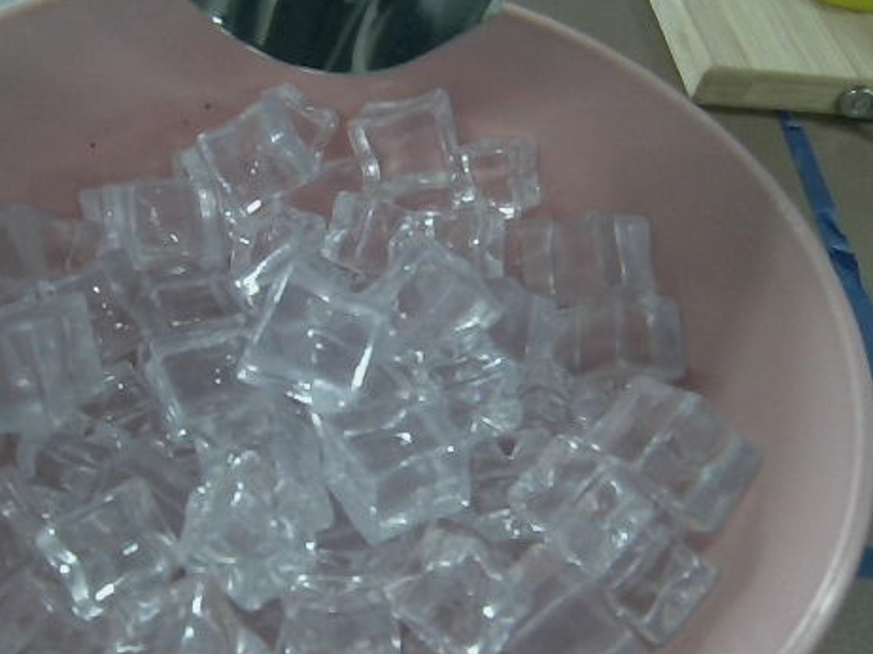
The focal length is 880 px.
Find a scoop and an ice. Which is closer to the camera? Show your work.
Scoop: at (333, 0), depth ≈ 14.8 cm
Ice: at (25, 363), depth ≈ 18.7 cm
Depths: 14.8 < 18.7
Closer to the camera: scoop
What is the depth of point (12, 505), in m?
0.176
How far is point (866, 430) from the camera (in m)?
0.163
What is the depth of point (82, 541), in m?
0.170
